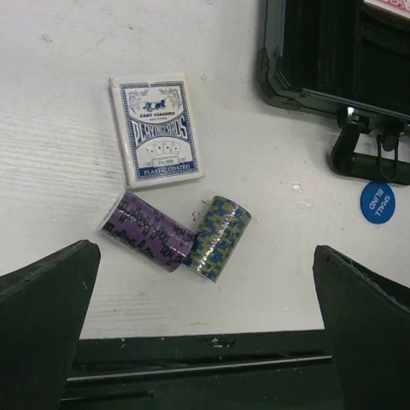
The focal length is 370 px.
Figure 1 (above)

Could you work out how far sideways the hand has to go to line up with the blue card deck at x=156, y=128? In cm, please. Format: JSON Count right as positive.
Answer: {"right_cm": -4.7}
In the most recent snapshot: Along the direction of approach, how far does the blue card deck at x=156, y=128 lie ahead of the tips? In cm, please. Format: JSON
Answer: {"value_cm": 16.8}
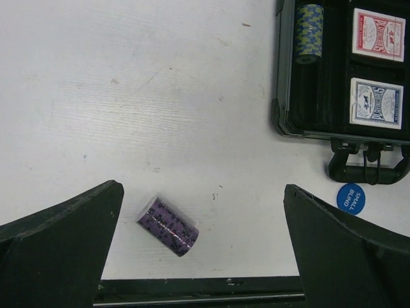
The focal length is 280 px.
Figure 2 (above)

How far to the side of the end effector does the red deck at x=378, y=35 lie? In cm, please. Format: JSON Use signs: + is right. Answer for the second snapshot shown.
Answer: {"right_cm": 24.5}
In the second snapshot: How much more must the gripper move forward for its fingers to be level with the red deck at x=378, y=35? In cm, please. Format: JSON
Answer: {"value_cm": 31.3}
